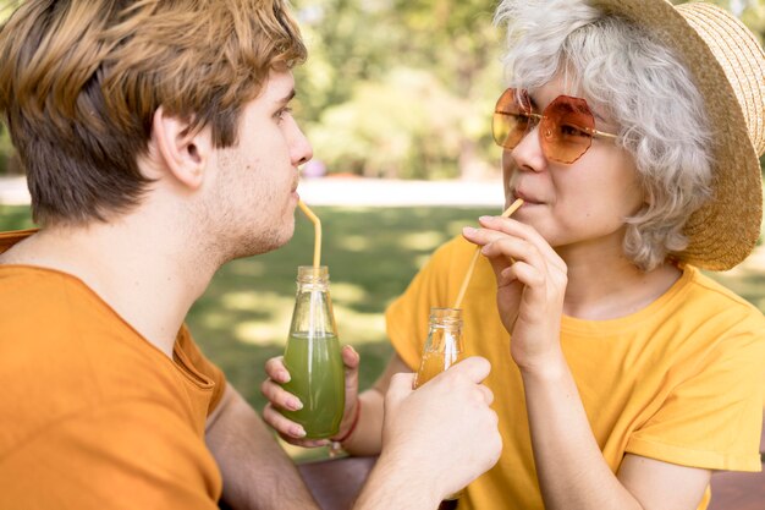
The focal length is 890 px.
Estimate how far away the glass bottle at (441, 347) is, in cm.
68.8
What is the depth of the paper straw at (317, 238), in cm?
76.1
